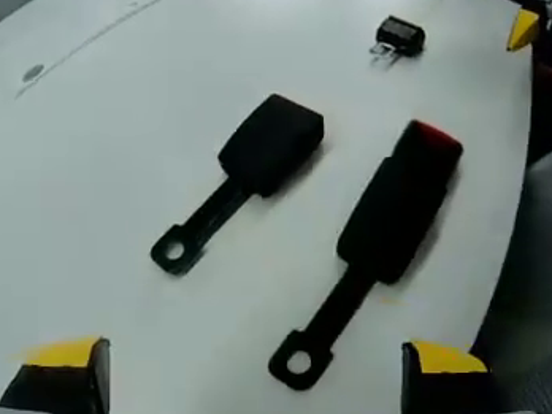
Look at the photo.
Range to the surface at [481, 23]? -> Looks like 0.396 m.
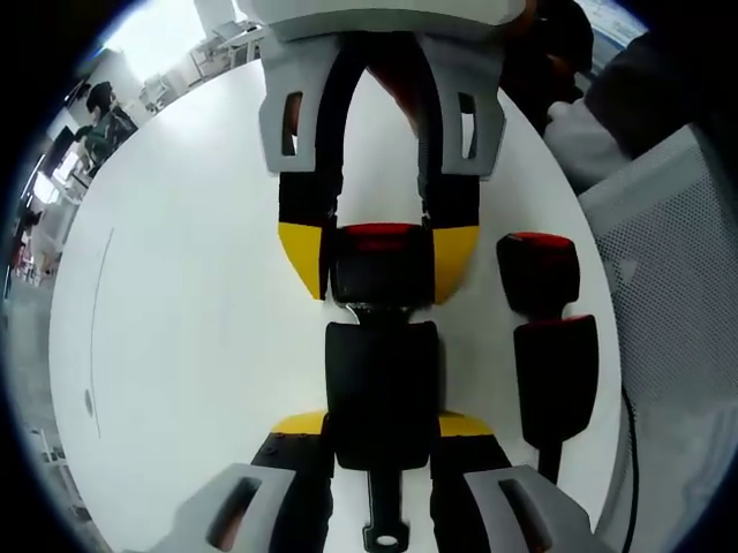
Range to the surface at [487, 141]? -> Looks like 0.076 m.
